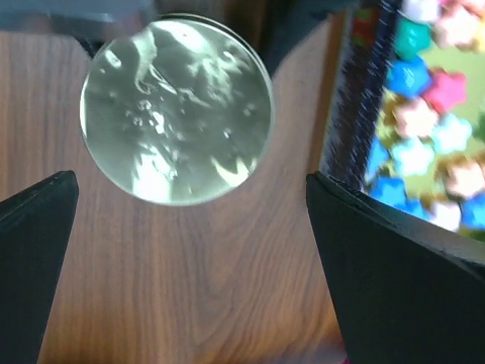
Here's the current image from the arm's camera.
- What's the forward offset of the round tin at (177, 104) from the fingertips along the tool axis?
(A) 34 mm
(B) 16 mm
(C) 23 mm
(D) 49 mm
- (A) 34 mm
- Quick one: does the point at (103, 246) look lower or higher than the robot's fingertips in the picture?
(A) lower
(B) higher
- (A) lower
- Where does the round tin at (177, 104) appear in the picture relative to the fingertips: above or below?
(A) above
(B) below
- (A) above
